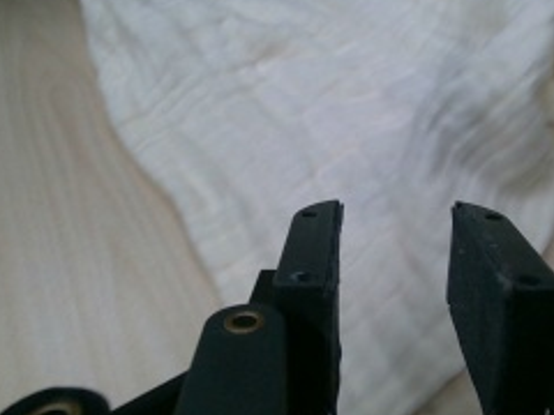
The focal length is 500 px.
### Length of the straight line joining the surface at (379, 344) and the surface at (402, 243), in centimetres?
3.3

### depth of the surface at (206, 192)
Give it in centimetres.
18.7

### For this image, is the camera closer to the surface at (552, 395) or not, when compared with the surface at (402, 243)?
yes

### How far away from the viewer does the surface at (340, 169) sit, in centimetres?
17.7

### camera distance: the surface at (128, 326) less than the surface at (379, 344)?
no

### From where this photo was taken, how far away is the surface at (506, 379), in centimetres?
6.7

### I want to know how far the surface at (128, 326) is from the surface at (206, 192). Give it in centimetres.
5.3

